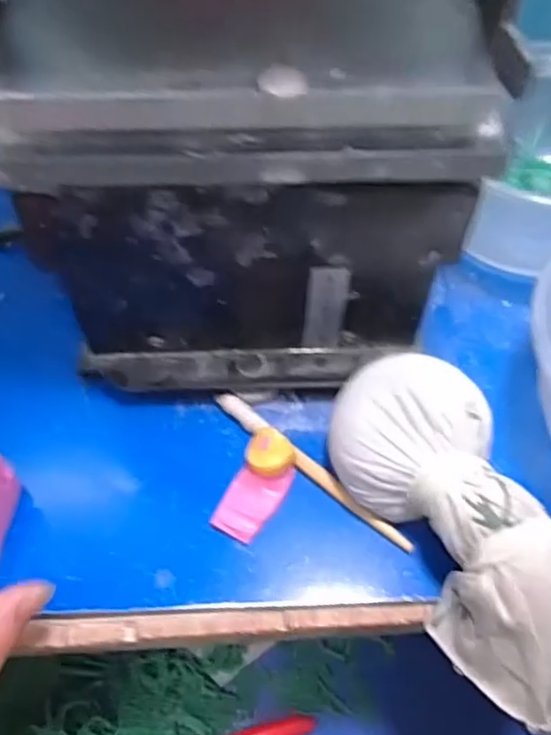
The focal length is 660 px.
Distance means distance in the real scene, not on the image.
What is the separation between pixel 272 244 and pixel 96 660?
264 mm

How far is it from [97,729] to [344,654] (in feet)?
0.478

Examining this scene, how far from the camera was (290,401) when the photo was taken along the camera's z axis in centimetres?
31.0

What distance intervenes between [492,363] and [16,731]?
1.046 ft

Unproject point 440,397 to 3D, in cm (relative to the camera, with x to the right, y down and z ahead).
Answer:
(6.4, 1.3, 25.6)

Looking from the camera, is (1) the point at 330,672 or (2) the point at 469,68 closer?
(2) the point at 469,68

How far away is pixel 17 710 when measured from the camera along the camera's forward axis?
0.345m

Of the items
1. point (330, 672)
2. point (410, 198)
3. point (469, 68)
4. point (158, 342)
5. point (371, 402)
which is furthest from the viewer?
point (330, 672)

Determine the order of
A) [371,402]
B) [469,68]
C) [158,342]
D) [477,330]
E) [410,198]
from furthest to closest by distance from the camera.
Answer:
1. [477,330]
2. [158,342]
3. [371,402]
4. [410,198]
5. [469,68]

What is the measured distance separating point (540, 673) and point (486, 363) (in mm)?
148

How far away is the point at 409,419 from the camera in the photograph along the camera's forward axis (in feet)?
0.832

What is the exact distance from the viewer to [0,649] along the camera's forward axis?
0.216 m

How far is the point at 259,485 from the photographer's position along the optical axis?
27.9 centimetres

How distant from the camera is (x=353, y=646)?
372 mm

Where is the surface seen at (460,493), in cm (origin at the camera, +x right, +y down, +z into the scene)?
(6.7, 4.6, 23.6)

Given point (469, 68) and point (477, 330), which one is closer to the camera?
point (469, 68)

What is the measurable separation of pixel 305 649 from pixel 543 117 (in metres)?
0.322

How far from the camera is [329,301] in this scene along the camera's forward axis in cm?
28.0

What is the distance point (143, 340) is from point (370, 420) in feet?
0.359

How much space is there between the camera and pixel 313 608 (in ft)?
0.840

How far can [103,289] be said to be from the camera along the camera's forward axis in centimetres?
27.2

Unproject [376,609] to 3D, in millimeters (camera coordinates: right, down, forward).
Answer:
(41, 97, 256)
